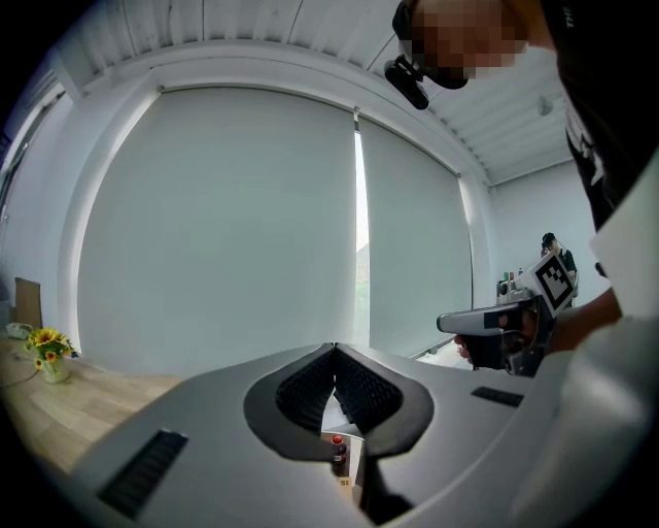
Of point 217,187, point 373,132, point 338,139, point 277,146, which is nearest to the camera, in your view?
point 217,187

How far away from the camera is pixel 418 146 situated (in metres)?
1.334

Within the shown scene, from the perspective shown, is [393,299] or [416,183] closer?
[393,299]

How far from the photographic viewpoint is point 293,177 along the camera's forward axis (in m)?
0.831

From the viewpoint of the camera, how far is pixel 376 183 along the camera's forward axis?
1.023 meters

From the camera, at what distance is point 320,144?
914mm

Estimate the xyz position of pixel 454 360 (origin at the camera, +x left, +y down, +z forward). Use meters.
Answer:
(-1.065, 0.818, 1.000)

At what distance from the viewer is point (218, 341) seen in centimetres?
62.1

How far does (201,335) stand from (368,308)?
36.17 inches

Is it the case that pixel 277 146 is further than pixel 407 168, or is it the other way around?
pixel 407 168

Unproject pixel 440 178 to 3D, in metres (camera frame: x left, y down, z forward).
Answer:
(-1.268, -1.000, 1.445)

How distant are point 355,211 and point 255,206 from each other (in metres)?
0.606

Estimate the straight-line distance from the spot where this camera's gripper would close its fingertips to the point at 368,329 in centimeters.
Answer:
89.2

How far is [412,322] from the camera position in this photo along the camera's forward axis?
3.487 feet

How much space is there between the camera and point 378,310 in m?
0.938

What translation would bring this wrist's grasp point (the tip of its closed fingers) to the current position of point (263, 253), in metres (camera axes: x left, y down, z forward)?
(0.347, -0.114, 0.635)

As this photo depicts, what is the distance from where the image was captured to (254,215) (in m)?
0.736

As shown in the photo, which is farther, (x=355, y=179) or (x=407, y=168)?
(x=407, y=168)

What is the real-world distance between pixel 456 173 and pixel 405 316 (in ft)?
7.000

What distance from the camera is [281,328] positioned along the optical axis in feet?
2.474

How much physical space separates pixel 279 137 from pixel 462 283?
2190 mm

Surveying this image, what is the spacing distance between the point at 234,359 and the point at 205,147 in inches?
46.56

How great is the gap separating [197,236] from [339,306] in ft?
2.779

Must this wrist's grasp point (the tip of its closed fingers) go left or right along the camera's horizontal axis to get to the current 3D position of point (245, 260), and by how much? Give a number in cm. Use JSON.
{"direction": "left", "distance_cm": 42.4}

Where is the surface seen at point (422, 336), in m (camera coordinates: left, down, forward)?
(-0.761, 0.591, 1.110)

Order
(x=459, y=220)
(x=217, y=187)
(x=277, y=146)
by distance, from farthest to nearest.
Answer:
(x=459, y=220)
(x=277, y=146)
(x=217, y=187)

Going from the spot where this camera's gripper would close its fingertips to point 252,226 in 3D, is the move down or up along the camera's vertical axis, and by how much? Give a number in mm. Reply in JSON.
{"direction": "up", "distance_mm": 251}
